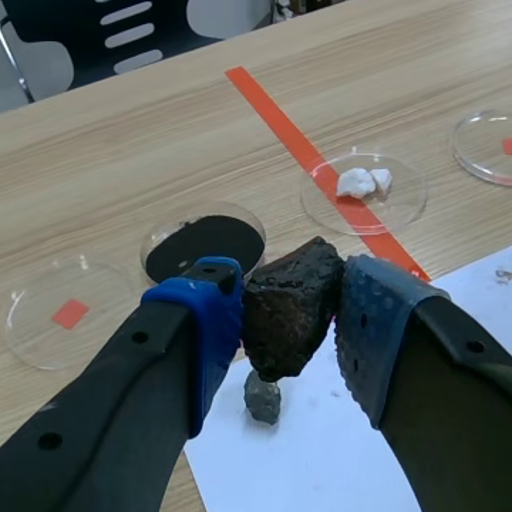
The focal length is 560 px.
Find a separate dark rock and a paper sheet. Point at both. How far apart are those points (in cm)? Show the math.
Separate dark rock: at (260, 396), depth ≈ 29.7 cm
Paper sheet: at (309, 497), depth ≈ 27.7 cm
Difference in the image plane ≈ 5.2 cm
Depth difference = 29.7 − 27.7 = 2.0 cm
Distance = √(difference in the image plane² + depth difference²) = √(5.2² + 2.0²) = 5.6 cm
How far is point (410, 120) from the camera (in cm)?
46.7
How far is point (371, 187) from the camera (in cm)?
40.6
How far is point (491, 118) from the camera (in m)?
0.45
